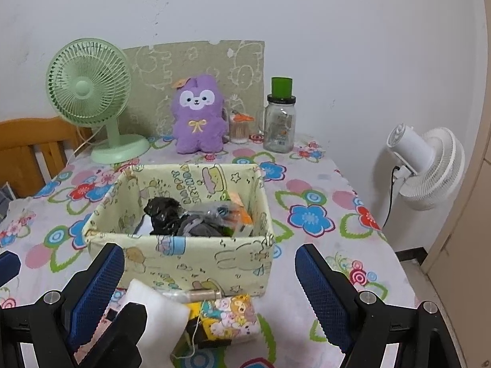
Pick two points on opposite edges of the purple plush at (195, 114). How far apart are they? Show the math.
Real size ≈ 12.2 cm
Endpoints: (174, 115), (221, 113)
Size in the image = √((221 − 174)² + (115 − 113)²) = 47 px
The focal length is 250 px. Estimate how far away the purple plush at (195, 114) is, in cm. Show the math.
Distance = focal length × real size / size in the image = 250 × 12.2 / 47 = 64.9 cm
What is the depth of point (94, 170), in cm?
56.8
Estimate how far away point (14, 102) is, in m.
0.689
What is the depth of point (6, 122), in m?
0.702
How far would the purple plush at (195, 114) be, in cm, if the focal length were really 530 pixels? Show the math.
Distance = focal length × real size / size in the image = 530 × 12.2 / 47 = 137.6 cm
